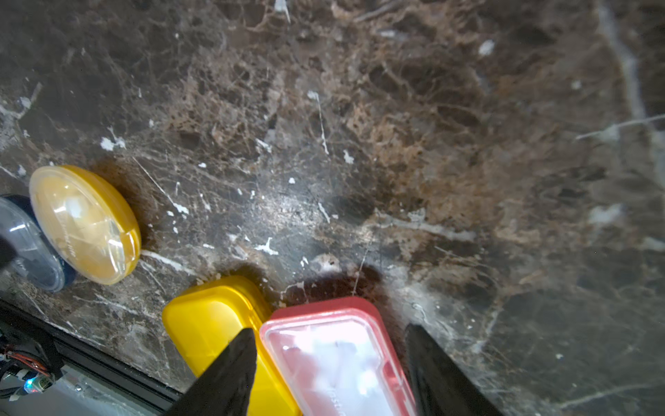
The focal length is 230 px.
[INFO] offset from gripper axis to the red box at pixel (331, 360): 0.1 cm left; 3.1 cm down
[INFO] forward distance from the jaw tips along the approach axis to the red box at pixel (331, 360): 1.1 cm
